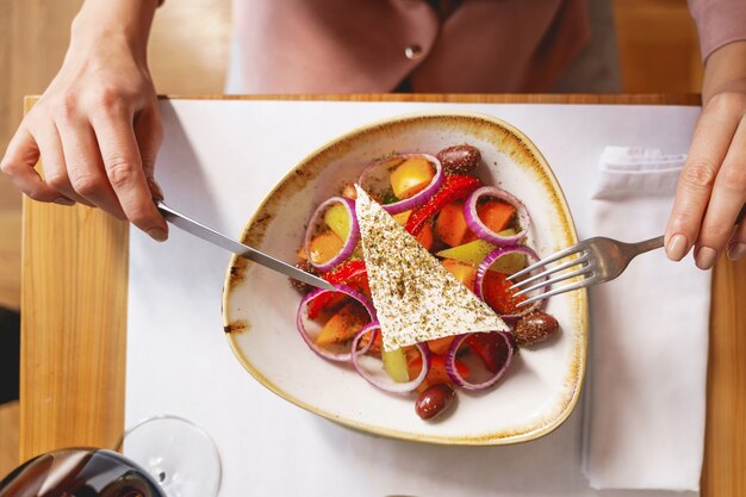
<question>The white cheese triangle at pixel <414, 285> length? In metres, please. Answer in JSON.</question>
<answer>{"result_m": 0.118}</answer>
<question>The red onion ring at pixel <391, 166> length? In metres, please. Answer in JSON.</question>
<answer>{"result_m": 0.056}</answer>
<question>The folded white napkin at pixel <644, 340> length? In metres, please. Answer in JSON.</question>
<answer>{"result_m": 0.230}</answer>
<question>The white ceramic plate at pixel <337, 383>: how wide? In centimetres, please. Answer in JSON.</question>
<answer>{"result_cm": 21.7}</answer>
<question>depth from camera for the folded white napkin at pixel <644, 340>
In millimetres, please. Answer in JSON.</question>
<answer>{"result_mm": 638}</answer>
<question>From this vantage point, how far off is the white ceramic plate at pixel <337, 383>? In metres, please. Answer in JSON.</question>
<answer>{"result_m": 0.629}</answer>
